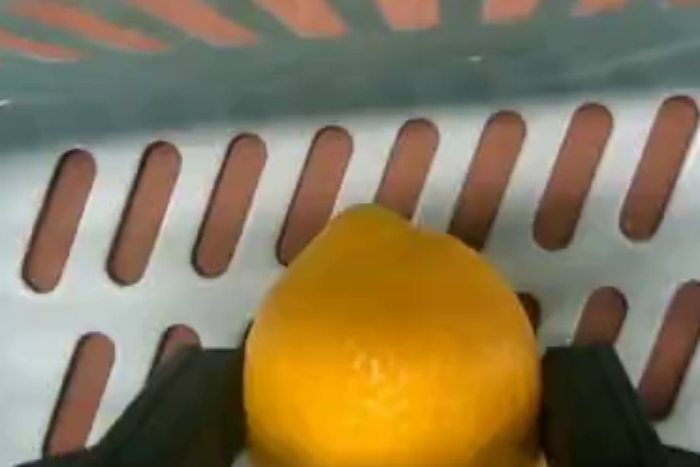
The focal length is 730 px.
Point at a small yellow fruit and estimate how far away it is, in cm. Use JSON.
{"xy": [392, 381], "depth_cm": 11.3}
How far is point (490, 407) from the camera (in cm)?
11.7
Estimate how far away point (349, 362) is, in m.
0.12
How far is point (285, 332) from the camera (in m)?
0.12
